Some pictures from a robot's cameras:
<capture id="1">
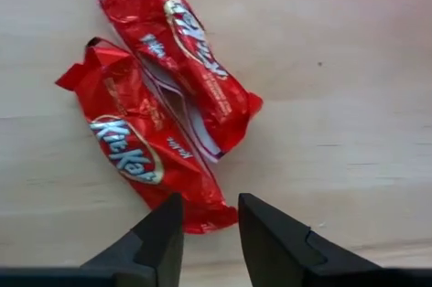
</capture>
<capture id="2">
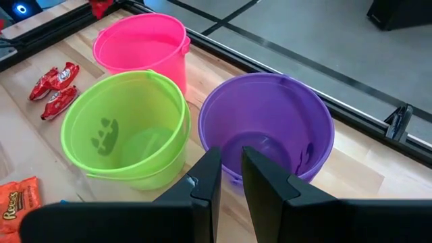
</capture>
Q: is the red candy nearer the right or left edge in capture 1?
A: left
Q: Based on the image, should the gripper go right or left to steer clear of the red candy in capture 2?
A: right
